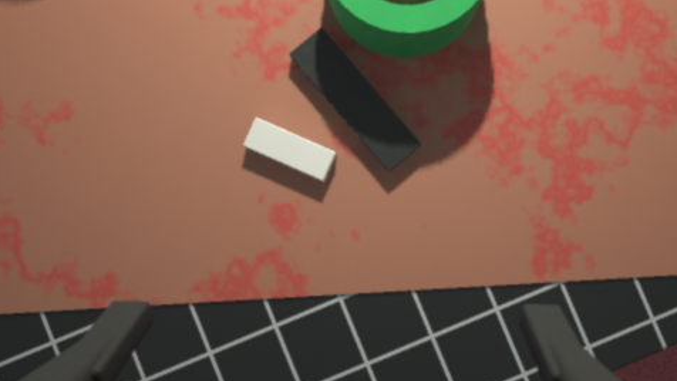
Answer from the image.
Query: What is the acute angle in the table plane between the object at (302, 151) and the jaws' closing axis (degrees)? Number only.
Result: 23
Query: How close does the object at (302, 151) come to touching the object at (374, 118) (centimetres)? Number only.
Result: 1.9
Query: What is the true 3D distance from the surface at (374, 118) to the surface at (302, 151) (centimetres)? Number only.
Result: 5.4
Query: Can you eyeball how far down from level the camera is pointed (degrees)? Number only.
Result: 84
